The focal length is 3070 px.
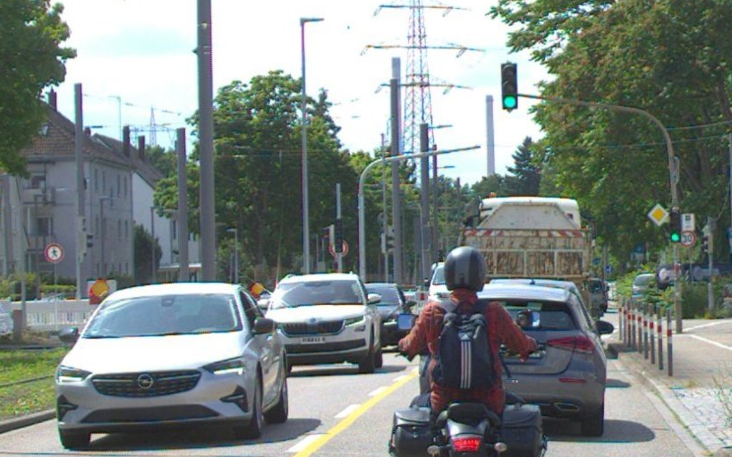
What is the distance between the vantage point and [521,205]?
64035 millimetres

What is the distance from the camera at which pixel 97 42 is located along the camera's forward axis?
7860cm

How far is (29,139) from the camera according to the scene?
3148 inches

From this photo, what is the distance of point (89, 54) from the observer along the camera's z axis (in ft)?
258

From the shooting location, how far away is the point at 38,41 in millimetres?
77444

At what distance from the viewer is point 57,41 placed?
77.6 m

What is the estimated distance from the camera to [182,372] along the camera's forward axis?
28.0 meters

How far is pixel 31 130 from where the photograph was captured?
7973 cm
